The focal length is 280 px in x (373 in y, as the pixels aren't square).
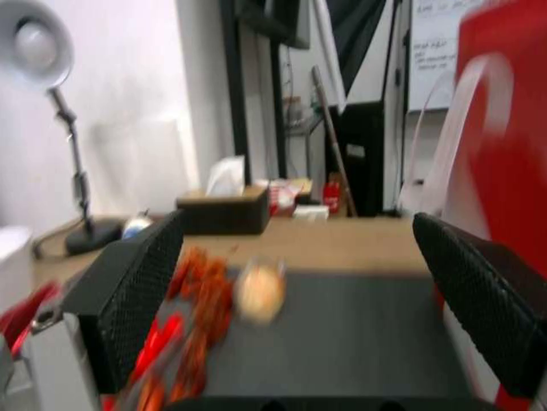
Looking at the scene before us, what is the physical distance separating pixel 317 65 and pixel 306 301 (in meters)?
2.380

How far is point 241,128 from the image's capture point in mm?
924

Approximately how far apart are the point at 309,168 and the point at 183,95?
3.833 ft

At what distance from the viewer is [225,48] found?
862 millimetres

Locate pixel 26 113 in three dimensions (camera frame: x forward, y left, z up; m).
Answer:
(0.957, 0.865, 0.239)

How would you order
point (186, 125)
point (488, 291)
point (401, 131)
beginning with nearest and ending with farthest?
1. point (488, 291)
2. point (186, 125)
3. point (401, 131)

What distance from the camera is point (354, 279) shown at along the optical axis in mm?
502

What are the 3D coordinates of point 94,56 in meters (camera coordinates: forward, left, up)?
(0.835, 0.547, 0.339)

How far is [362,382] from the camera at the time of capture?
32.8 centimetres

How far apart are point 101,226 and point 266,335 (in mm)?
648

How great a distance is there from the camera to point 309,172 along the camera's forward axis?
73.08 inches

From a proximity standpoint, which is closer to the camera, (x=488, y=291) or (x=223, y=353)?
(x=488, y=291)

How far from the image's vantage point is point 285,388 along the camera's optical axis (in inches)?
13.14

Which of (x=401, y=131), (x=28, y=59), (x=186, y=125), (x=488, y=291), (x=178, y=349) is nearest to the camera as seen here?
(x=488, y=291)

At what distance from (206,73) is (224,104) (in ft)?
0.383

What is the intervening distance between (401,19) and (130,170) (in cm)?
230.3

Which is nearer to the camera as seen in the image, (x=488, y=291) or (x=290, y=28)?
(x=488, y=291)

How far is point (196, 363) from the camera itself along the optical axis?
366 millimetres

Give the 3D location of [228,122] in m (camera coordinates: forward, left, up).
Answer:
(1.014, 0.168, 0.227)

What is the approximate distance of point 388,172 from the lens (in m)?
2.607

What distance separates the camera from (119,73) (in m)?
0.826

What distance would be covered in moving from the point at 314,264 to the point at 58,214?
1.005 metres

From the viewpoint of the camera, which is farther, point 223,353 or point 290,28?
point 290,28
